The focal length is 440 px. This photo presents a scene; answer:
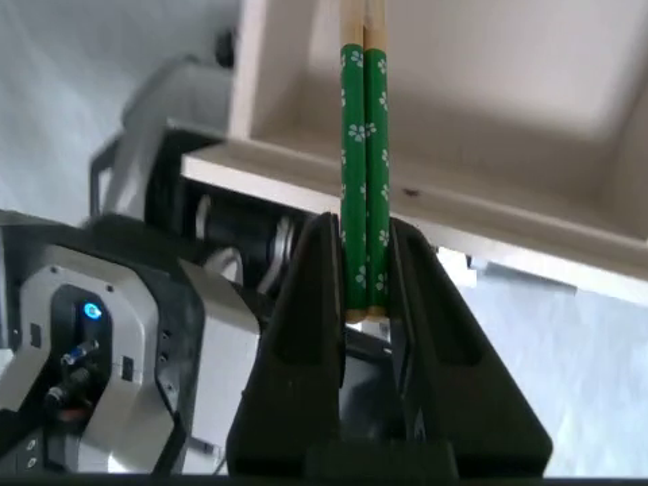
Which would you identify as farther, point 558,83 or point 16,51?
point 16,51

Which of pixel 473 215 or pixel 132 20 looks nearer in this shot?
pixel 473 215

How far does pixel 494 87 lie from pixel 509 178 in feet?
0.317

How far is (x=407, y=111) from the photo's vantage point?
0.469 metres

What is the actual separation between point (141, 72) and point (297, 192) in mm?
763

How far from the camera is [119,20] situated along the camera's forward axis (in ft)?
2.920

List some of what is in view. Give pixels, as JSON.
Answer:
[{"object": "chopsticks", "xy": [362, 149]}]

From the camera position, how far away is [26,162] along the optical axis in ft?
3.571

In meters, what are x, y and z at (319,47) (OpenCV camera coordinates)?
(-0.005, -0.206, 0.461)

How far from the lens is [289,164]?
0.355 metres

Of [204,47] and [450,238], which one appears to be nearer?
[450,238]

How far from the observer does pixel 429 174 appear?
0.430 metres

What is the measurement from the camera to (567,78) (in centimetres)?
42.4

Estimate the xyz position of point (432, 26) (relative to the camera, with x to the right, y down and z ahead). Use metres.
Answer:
(0.110, -0.219, 0.438)

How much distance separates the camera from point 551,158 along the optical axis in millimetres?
450

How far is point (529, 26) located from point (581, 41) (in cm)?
5.0

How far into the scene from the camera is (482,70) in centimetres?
44.0

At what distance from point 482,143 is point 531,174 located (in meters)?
0.061
